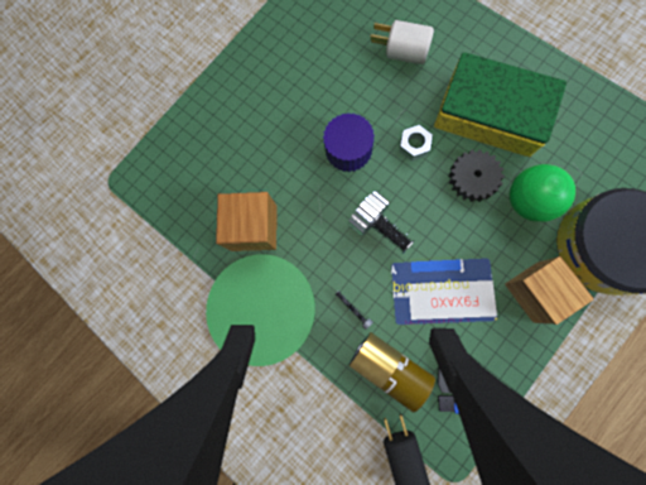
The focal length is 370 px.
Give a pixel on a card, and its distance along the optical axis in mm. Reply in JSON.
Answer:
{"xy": [443, 292], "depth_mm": 323}

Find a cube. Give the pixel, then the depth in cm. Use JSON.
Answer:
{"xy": [246, 221], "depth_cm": 30.4}

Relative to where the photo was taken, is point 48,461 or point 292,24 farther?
point 48,461

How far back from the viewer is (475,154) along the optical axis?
1.087 feet

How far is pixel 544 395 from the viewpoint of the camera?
0.305m

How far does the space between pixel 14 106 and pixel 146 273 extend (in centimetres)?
23.9

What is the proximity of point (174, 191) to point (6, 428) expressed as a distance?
1.031m

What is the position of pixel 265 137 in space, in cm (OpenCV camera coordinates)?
(-5.6, -10.3, 36.2)

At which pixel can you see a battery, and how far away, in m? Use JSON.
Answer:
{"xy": [393, 373], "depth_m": 0.284}

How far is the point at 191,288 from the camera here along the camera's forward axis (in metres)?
0.342

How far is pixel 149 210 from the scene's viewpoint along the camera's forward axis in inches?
14.05

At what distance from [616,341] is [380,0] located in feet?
1.269

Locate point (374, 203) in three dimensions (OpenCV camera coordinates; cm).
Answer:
(4.2, -3.2, 30.4)

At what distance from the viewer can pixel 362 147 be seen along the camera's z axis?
324 millimetres

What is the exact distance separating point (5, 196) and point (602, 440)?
118.3 cm

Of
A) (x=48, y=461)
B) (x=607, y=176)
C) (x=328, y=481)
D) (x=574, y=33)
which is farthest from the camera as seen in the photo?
(x=48, y=461)

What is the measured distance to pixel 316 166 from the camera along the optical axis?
35.3 centimetres

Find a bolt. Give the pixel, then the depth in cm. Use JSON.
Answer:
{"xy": [376, 220], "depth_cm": 31.5}

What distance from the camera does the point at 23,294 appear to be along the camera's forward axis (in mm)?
1009

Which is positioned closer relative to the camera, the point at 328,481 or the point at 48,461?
the point at 328,481

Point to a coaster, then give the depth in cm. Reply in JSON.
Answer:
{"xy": [263, 305], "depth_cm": 32.9}

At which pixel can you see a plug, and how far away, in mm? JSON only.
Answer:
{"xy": [405, 457], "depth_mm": 277}

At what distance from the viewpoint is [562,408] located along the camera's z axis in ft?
0.992
